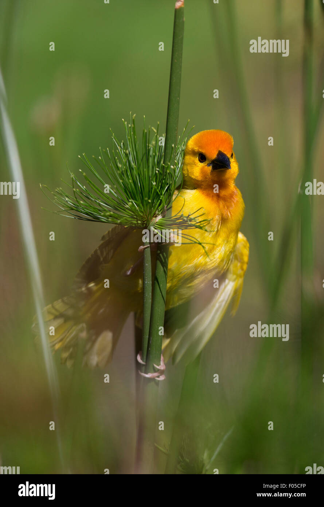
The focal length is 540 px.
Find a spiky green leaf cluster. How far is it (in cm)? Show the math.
Position in the image: (129, 183)
Opposite edges: (50, 198), (180, 173)
Size in pixels = √((180 - 50)² + (198 - 173)²) = 132 px
Actual size ≈ 6.5 cm
Distance from the camera = focal length × actual size / size in pixels = 540 × 6.5 / 132 = 26.6 cm
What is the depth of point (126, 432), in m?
0.345
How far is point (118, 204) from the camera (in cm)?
26.9
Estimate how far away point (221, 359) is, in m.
0.308
